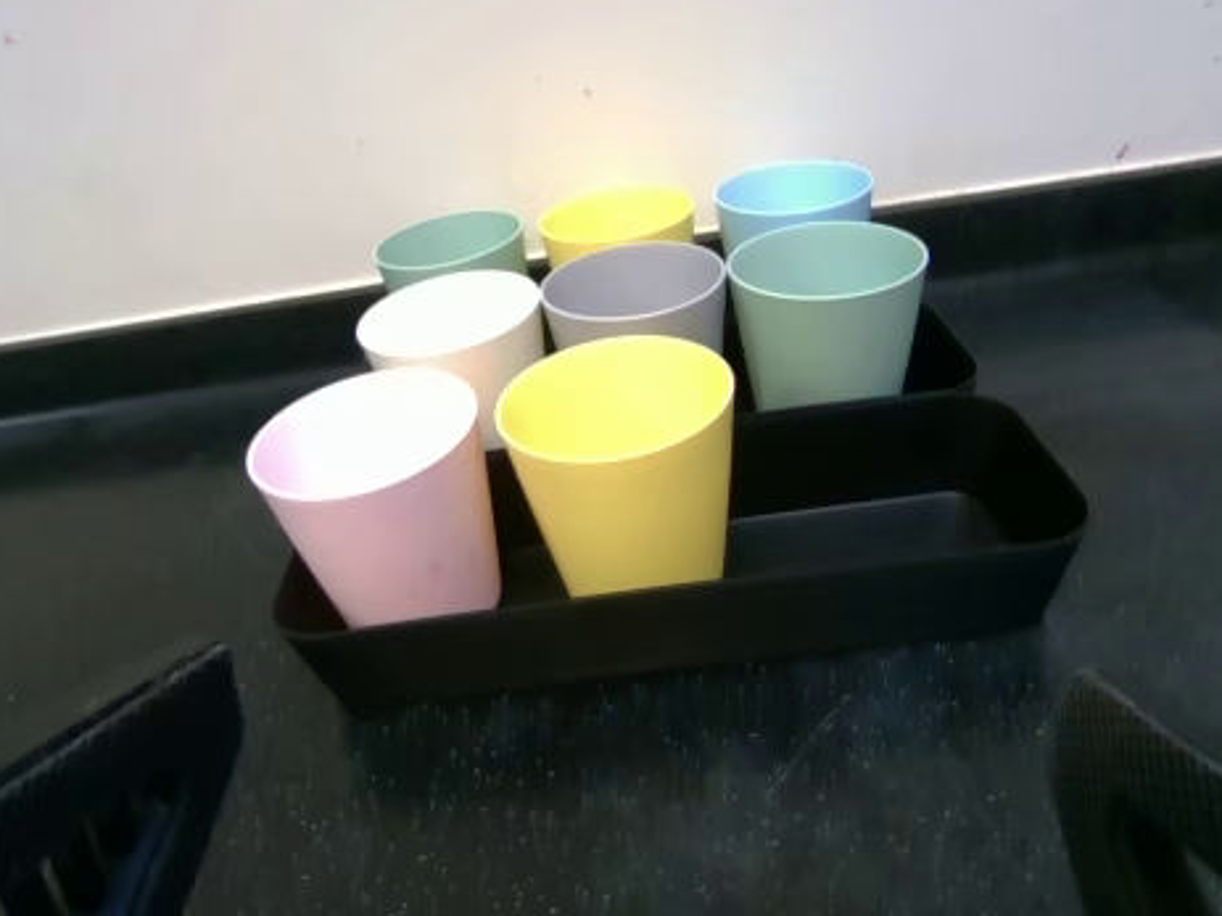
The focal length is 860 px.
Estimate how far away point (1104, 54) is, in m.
0.43
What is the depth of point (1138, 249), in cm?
47.5
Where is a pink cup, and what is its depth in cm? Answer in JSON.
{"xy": [397, 518], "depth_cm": 26.9}
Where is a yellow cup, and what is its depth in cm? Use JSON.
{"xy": [613, 413], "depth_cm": 31.4}
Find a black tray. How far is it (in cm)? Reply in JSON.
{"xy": [909, 508], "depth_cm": 33.6}
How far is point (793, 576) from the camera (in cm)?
26.1
